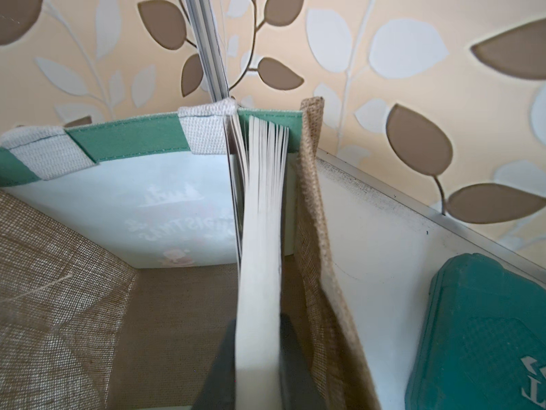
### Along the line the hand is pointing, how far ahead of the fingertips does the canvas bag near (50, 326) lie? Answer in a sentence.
The remaining forward travel before the fingers are even with the canvas bag near (50, 326) is 8.5 cm.

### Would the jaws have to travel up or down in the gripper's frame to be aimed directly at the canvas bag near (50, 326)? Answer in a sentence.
To aim directly at the canvas bag near (50, 326), the end effector must shift, in its own frame, down.

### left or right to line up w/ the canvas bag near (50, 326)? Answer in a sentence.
To line up with the canvas bag near (50, 326), the gripper must shift left.

